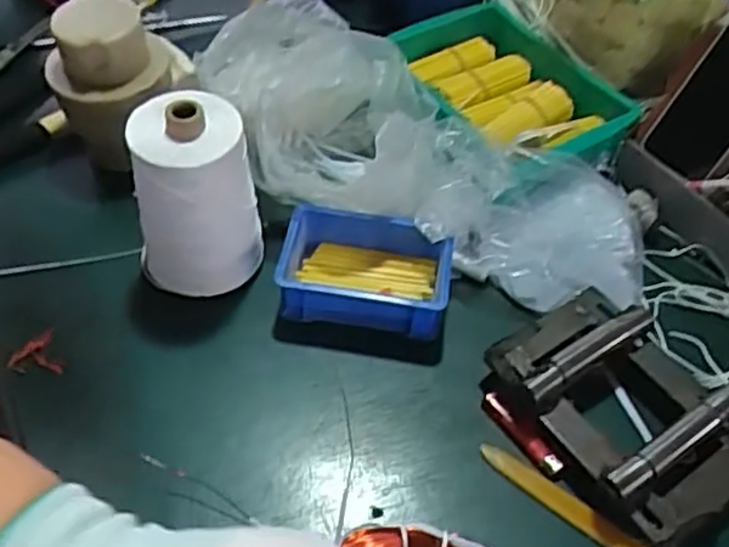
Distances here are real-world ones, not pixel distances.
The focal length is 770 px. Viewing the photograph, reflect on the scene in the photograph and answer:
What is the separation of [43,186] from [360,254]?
0.33 m

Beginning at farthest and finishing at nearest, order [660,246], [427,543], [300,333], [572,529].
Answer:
1. [660,246]
2. [300,333]
3. [572,529]
4. [427,543]

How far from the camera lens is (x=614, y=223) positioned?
704 mm

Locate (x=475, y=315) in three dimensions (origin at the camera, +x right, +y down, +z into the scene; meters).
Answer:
(0.101, 0.038, 0.702)

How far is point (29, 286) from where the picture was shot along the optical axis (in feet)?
2.27

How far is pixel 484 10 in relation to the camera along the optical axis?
2.736 ft

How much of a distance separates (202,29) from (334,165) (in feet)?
0.84

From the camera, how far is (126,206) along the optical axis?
29.81 inches

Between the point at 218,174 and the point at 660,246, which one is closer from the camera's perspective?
the point at 218,174

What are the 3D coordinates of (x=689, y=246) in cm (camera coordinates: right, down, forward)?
(31.0, -2.6, 73.8)

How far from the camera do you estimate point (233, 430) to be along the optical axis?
2.074ft

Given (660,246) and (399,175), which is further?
(660,246)

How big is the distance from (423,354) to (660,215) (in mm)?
278

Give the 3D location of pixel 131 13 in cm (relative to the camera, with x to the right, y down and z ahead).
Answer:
(-21.2, -23.6, 70.4)

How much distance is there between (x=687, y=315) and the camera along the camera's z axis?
70.1 cm

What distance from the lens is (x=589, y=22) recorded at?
0.83 m

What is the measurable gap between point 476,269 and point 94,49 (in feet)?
1.27

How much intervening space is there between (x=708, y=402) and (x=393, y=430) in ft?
0.80

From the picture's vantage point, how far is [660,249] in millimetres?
749

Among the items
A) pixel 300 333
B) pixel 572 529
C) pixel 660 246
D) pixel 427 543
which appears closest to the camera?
pixel 427 543

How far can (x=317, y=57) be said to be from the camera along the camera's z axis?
739 mm

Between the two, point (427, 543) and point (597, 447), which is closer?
point (427, 543)

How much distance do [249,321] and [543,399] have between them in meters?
0.26
